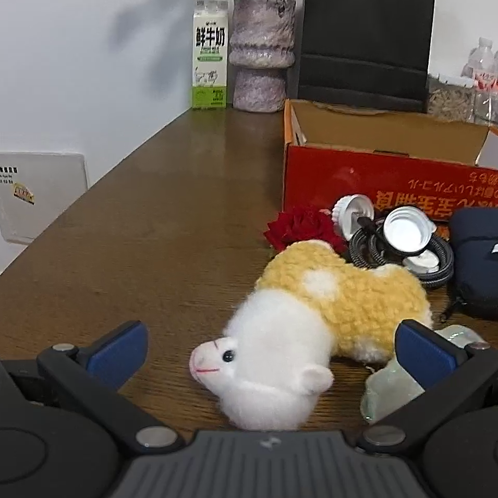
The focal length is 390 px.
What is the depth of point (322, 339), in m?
0.181
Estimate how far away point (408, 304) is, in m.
0.198
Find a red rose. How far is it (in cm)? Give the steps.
Pixel: (296, 225)
Endpoints: (268, 229), (334, 229)
Span in the image = 334 - 268 = 66 px
Real span ≈ 5.2 cm
Distance = focal length · real span / span in the image = 390 · 5.2 / 66 = 30.7 cm
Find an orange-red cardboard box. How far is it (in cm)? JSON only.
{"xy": [366, 161], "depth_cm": 33.9}
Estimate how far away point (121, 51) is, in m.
0.830
